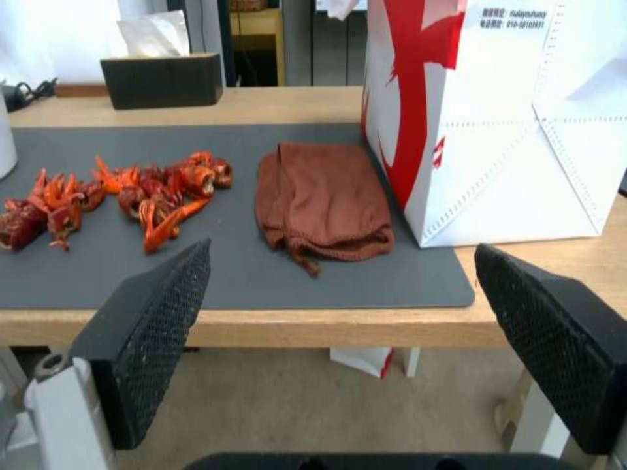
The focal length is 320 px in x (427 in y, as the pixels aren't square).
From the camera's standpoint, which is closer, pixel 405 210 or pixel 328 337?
pixel 328 337

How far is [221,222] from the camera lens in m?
0.37

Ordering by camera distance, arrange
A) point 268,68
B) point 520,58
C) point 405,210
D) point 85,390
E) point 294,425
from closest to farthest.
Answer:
point 85,390
point 520,58
point 405,210
point 294,425
point 268,68

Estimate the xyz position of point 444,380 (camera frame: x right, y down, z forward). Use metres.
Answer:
(0.471, 0.388, 1.148)

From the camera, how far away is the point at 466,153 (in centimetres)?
29.0

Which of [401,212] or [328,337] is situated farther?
[401,212]

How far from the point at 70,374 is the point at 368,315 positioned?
0.738ft

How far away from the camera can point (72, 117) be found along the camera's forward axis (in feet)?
2.23

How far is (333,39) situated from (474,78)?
2.65 m

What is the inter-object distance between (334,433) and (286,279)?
0.86 meters

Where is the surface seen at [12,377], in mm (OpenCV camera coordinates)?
(-1054, 365, 1105)

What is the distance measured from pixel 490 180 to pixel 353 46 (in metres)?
2.63

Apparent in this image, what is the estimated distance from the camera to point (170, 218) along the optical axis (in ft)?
1.02

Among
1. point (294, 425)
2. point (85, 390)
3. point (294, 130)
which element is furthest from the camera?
point (294, 425)

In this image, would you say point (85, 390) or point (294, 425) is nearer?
point (85, 390)

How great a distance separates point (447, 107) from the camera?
0.884 feet

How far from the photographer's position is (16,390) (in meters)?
1.11

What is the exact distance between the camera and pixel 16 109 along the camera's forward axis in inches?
28.03

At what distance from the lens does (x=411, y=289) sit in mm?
284

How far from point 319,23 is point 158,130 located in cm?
233.1

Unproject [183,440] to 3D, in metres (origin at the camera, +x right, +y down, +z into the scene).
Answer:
(-0.423, 0.490, 1.018)

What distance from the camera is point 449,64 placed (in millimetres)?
256

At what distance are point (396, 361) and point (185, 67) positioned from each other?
100.9cm
